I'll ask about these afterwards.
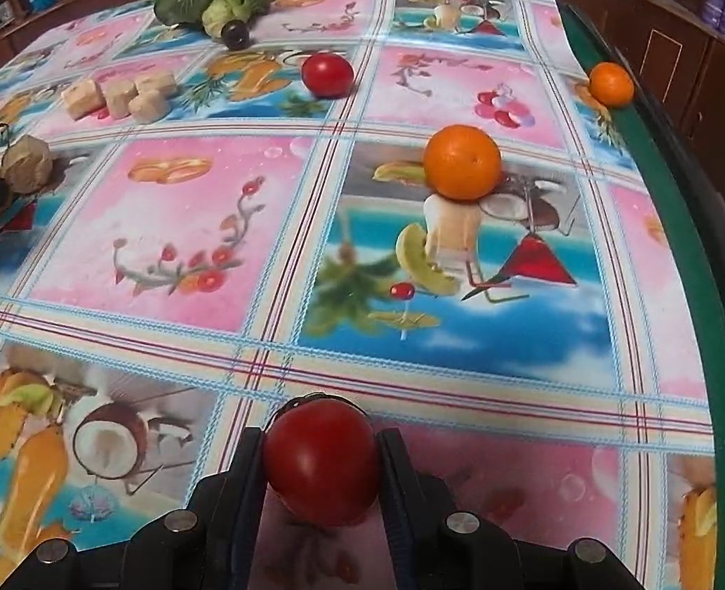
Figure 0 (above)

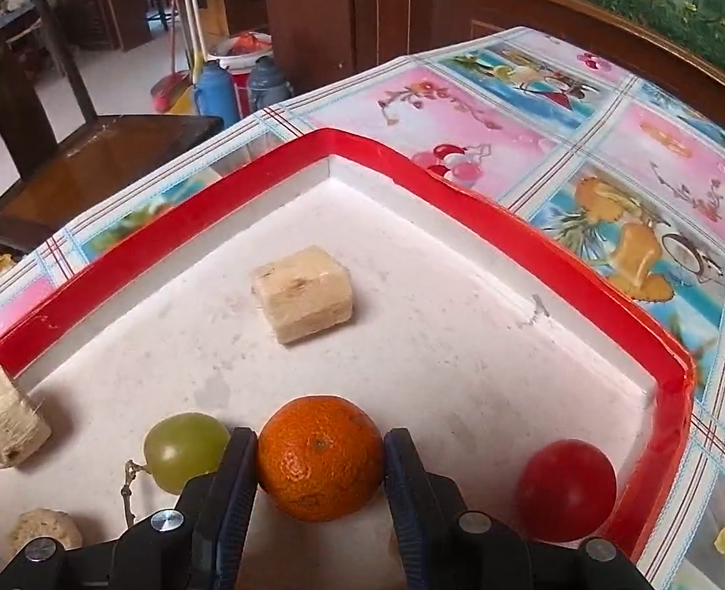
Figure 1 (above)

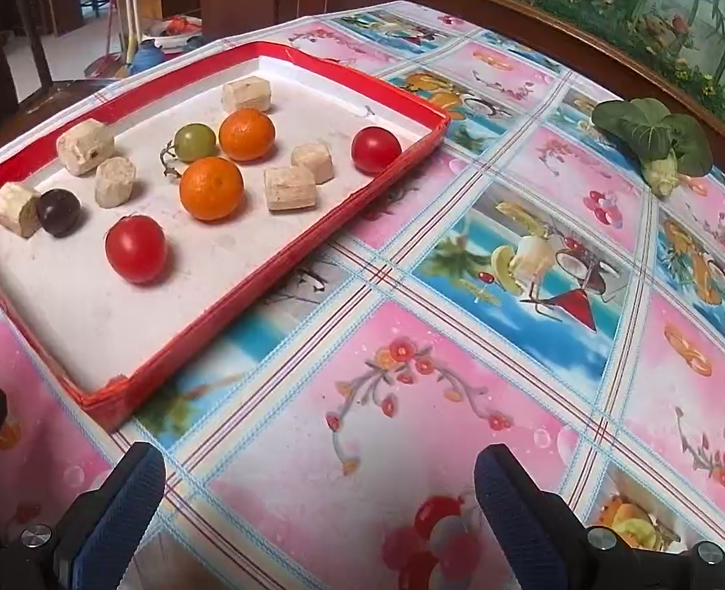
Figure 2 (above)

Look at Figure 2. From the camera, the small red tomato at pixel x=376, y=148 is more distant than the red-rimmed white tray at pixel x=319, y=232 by 2 inches.
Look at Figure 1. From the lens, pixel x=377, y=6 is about 43 inches away.
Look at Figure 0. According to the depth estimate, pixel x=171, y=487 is 5 inches from the camera.
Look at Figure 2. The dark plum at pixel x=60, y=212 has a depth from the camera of 8 inches.
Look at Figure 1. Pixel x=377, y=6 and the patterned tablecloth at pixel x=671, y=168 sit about 45 inches from each other.
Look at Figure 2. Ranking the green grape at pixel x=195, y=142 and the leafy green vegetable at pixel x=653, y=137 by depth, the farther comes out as the leafy green vegetable.
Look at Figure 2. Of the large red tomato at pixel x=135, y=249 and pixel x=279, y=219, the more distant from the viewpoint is pixel x=279, y=219.
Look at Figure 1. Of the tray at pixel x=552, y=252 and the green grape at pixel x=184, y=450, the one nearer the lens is the green grape.
